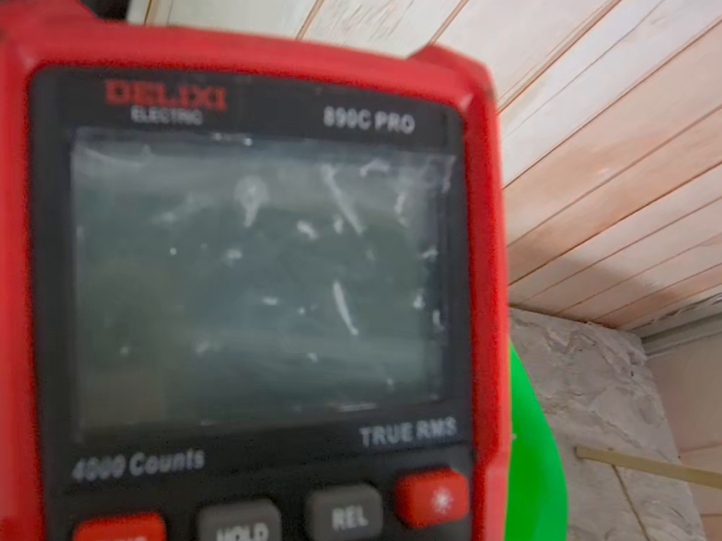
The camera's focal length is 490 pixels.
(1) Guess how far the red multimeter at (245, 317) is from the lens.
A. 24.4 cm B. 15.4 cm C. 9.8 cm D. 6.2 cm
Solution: D.
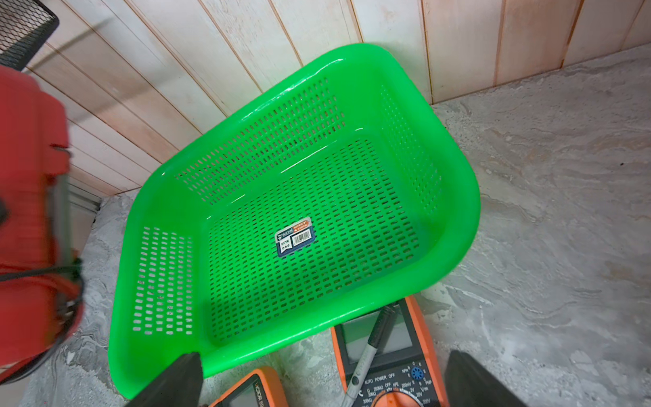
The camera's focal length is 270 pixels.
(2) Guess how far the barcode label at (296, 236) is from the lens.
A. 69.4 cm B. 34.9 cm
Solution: B.
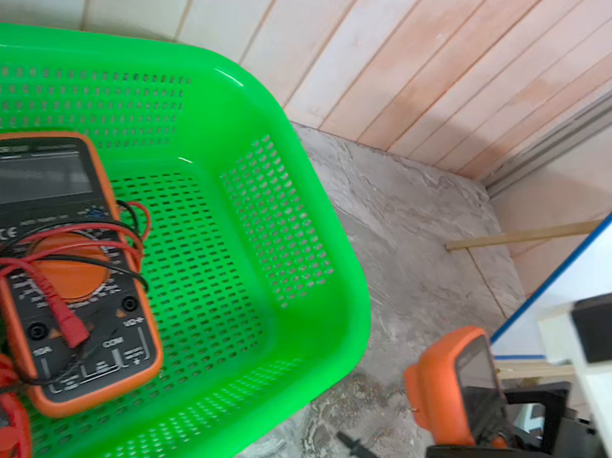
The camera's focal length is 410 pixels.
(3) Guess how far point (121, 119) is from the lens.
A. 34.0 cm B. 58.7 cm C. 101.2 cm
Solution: A.
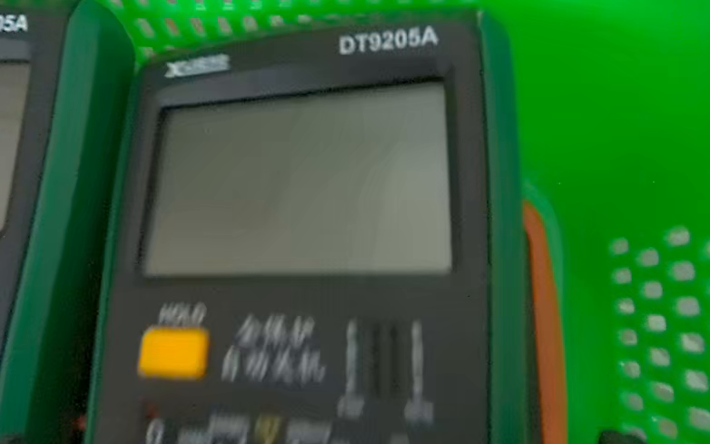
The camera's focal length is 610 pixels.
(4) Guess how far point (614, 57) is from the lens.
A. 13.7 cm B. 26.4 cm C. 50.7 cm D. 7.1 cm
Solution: A.
